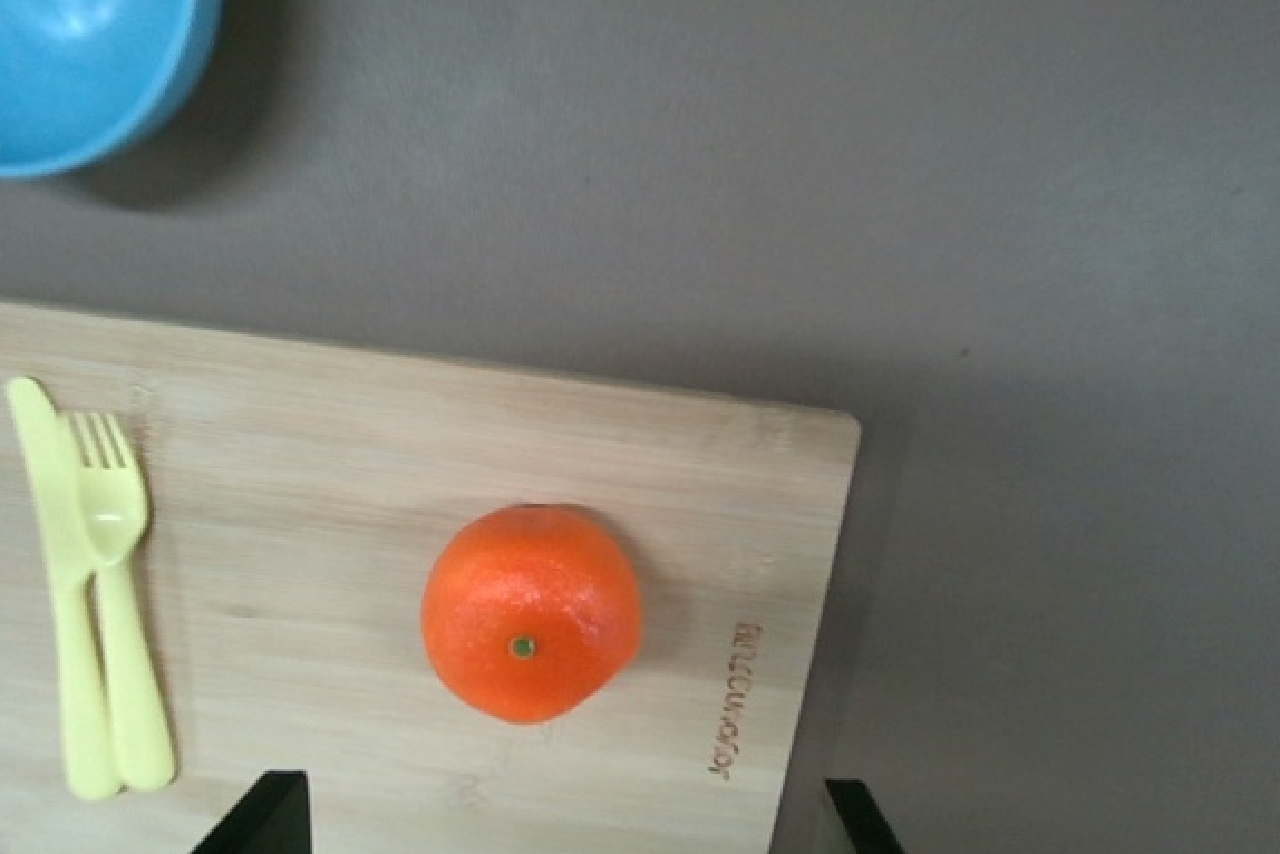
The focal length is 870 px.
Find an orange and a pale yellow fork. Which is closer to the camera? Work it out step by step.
Orange: at (531, 614), depth: about 27.7 cm
Pale yellow fork: at (110, 478), depth: about 31.8 cm
Depths: 27.7 < 31.8
Closer: orange
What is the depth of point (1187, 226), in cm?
30.8
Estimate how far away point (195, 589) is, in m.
0.335
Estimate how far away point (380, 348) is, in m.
0.317
